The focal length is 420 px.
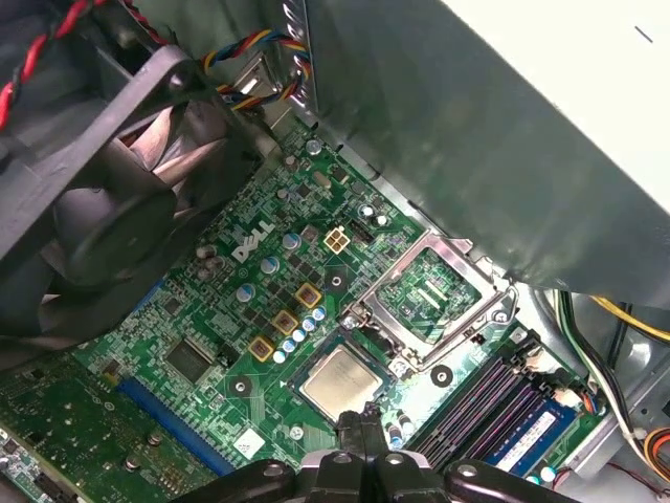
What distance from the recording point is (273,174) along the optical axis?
0.708 feet

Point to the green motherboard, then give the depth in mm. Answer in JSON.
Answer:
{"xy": [209, 314], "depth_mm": 217}

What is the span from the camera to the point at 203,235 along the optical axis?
0.710 feet

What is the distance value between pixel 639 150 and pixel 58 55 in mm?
107

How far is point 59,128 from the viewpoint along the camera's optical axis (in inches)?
2.98

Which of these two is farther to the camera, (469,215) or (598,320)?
(598,320)

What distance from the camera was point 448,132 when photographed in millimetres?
120

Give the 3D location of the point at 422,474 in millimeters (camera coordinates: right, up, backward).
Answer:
(23, -55, -104)

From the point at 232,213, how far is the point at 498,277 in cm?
13.6

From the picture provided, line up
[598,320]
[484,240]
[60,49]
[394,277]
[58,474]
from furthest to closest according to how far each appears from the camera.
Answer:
[598,320] → [394,277] → [484,240] → [58,474] → [60,49]

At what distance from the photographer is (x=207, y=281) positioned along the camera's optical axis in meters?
0.216

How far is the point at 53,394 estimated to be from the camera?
0.560 feet

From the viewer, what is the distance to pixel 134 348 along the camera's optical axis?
21.7 cm

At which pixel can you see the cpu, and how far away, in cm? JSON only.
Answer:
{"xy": [340, 379], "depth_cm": 21.1}

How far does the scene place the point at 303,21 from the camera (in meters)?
0.129

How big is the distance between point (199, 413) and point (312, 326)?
0.253 feet

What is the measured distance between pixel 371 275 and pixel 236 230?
74 mm

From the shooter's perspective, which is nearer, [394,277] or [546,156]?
[546,156]

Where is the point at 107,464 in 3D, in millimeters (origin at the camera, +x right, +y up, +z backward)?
(-89, -82, -161)
